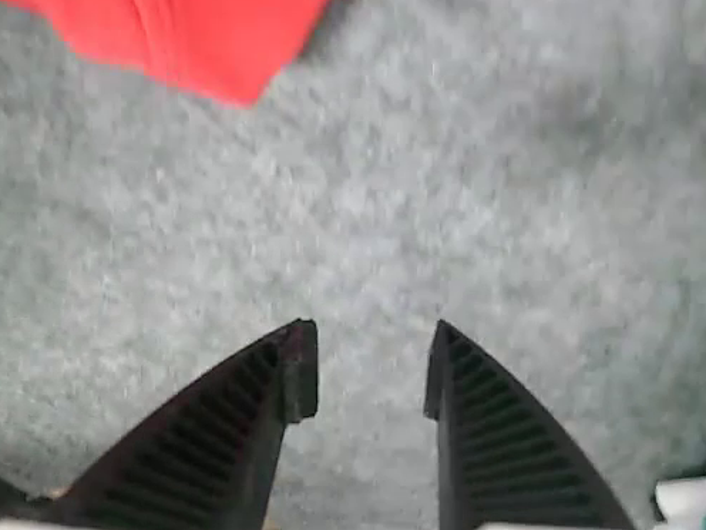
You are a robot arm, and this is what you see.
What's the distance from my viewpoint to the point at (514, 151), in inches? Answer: 7.1 inches
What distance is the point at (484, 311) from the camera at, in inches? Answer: 8.3 inches
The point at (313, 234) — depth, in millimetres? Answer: 199 millimetres
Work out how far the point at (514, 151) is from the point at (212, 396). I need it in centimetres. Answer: 11.5 centimetres
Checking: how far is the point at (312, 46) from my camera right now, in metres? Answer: 0.169 metres
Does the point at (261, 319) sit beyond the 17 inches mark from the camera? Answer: no
